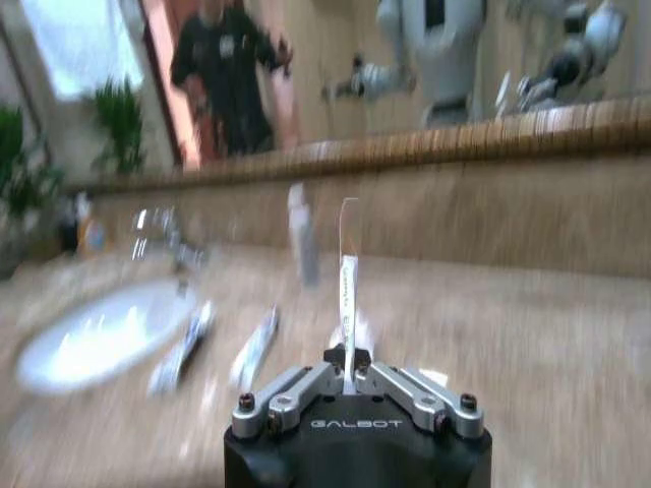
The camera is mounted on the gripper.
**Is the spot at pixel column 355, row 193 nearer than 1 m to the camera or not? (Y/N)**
Y

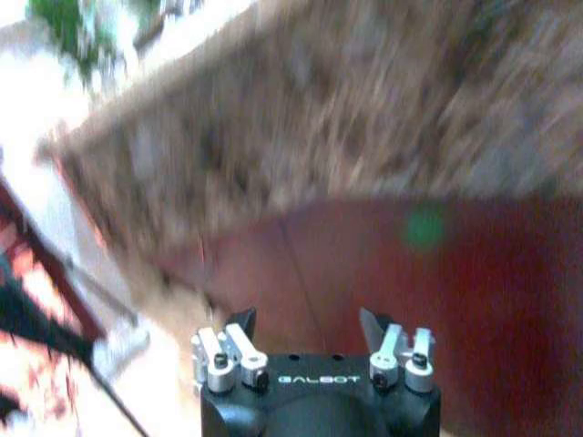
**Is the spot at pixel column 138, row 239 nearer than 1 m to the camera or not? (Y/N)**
Y

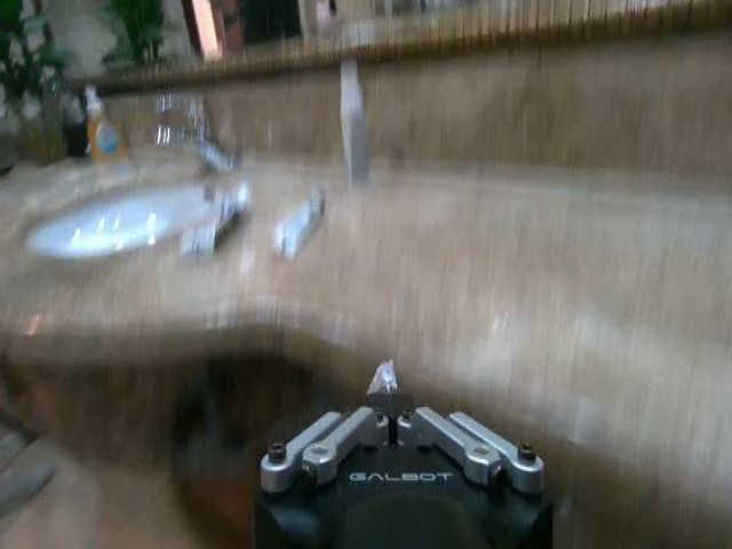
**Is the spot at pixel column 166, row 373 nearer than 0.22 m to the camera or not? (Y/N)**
N

